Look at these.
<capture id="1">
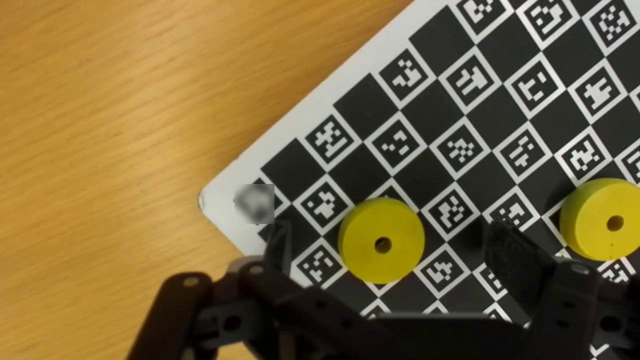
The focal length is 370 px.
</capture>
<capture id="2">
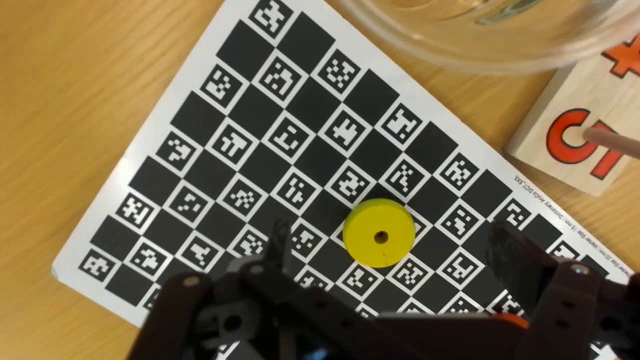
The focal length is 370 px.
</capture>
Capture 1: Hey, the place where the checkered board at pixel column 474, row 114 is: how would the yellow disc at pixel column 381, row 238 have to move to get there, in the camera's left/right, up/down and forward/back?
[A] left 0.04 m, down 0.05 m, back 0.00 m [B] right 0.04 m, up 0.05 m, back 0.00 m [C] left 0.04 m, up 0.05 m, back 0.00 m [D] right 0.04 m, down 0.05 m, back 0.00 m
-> B
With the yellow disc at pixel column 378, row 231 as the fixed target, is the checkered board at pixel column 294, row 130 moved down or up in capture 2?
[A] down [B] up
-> A
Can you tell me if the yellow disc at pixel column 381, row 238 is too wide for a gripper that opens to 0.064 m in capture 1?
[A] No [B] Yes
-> A
